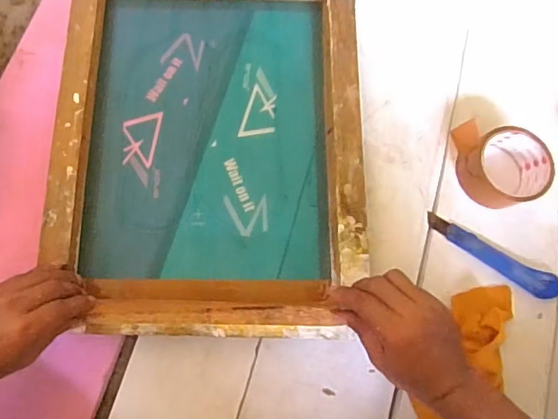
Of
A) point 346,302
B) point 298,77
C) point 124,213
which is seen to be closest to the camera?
point 346,302

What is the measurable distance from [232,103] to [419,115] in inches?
9.50

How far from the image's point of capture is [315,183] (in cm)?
59.8

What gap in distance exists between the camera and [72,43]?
0.551 metres

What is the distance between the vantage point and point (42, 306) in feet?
1.440

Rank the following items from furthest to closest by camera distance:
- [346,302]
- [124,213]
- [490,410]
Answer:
[124,213], [346,302], [490,410]

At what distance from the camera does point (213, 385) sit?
0.553 m

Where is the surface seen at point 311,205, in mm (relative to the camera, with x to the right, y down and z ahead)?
(37, -6, 594)

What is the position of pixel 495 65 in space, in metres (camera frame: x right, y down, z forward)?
(0.284, -0.194, 0.666)

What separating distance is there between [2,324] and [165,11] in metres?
0.434

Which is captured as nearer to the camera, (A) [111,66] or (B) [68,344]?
(B) [68,344]

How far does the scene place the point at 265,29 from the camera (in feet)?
2.039

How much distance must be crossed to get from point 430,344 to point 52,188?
0.422m

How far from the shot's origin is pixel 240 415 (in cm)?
55.0

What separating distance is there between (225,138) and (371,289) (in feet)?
0.818

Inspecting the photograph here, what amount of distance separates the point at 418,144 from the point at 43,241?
468 mm

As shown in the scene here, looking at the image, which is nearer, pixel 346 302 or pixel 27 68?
pixel 346 302

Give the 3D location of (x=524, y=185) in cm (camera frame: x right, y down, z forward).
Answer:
(29.6, -3.4, 63.4)

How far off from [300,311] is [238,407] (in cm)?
12.6

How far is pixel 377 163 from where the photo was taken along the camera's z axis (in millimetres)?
623

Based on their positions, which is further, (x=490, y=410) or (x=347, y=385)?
(x=347, y=385)

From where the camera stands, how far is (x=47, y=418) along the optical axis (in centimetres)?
51.7

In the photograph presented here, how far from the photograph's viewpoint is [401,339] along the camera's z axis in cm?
47.3
